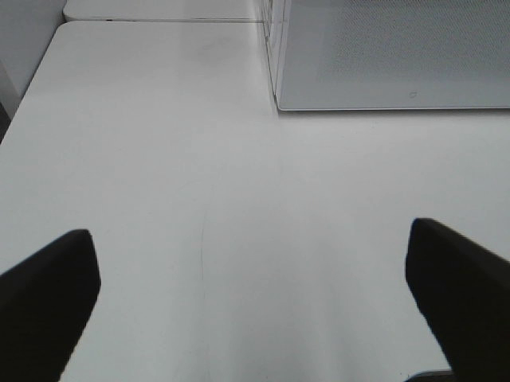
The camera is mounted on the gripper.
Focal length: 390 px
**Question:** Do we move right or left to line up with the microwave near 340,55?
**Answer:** right

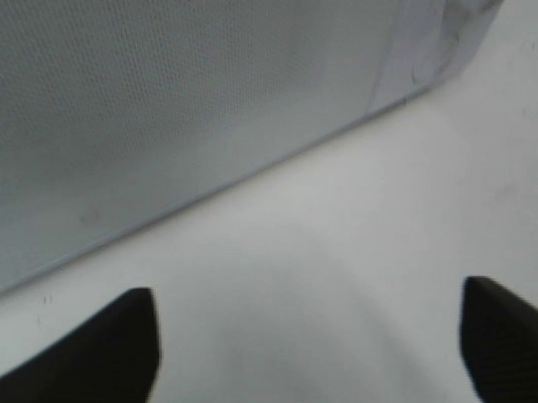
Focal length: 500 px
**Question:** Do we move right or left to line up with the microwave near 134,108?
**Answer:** left

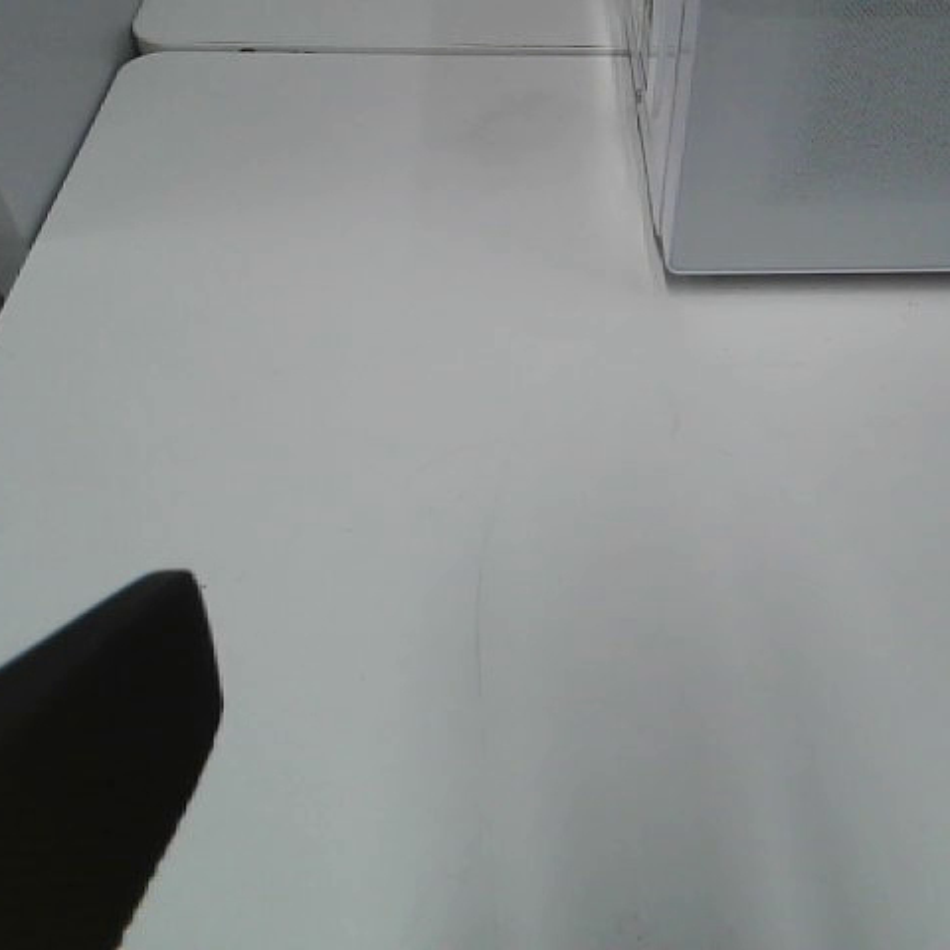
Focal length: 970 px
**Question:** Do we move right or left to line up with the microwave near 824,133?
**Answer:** right

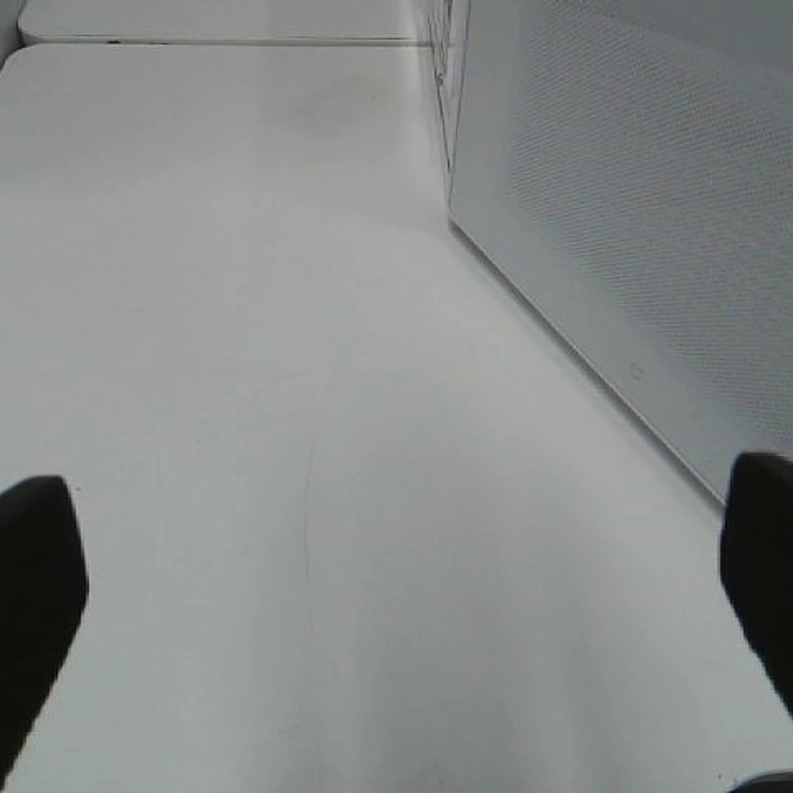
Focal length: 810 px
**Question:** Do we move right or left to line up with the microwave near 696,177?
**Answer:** right

